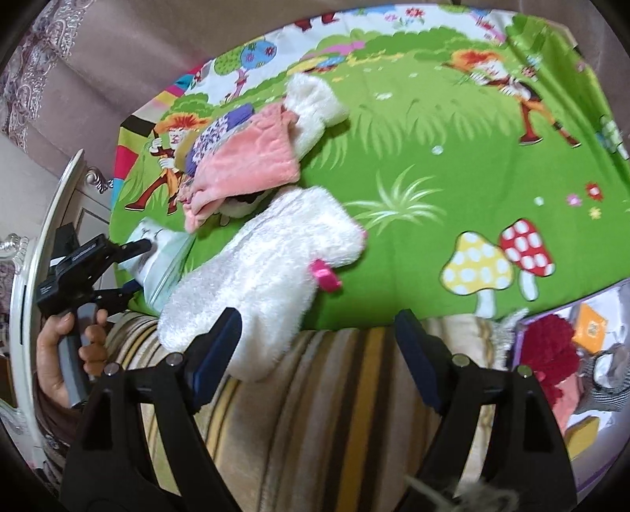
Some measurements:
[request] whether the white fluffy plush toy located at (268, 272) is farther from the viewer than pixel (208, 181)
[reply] no
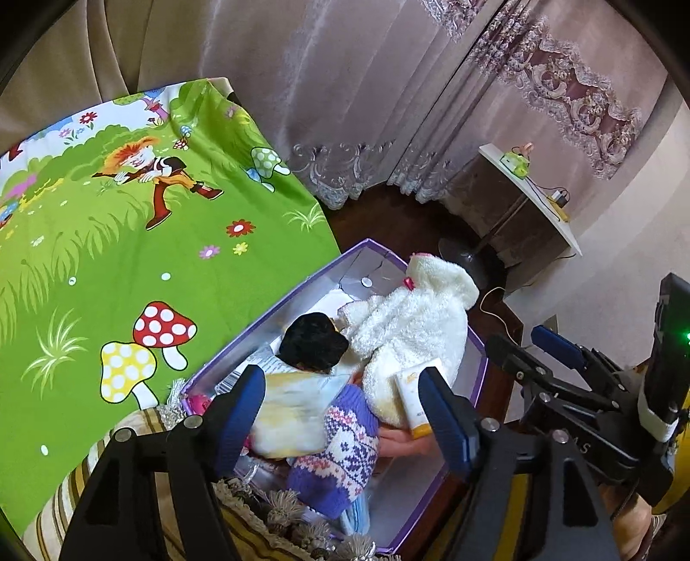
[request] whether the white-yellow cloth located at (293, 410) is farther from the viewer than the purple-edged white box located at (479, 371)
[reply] no
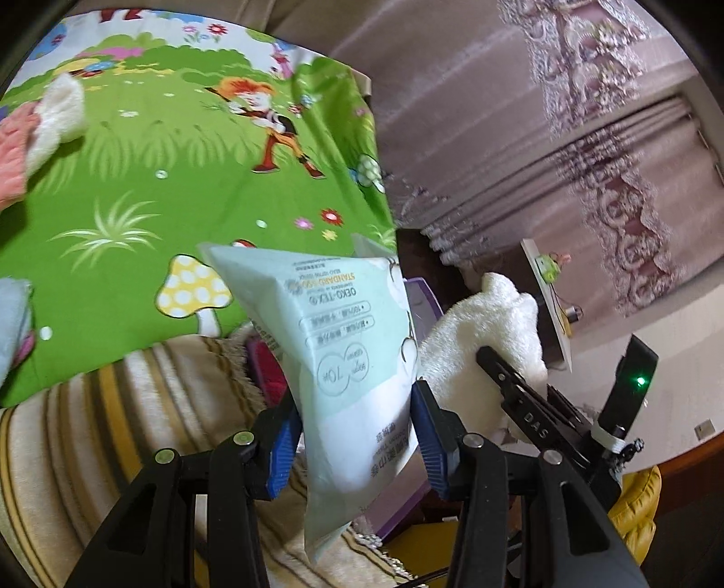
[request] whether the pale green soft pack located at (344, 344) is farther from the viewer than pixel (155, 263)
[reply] no
